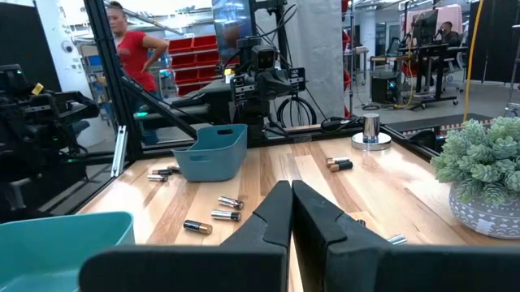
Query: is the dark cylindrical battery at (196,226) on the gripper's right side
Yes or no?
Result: No
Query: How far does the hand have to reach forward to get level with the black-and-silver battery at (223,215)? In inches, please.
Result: 10.5
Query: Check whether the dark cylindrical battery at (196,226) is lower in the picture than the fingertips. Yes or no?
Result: Yes
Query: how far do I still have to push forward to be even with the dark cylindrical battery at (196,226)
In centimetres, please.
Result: 24.2
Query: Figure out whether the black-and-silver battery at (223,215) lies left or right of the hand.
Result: left
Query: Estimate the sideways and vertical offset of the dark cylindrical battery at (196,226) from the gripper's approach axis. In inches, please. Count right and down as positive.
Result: -4.6, 8.0
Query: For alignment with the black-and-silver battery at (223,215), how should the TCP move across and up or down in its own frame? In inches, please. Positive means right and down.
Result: -3.1, 7.9
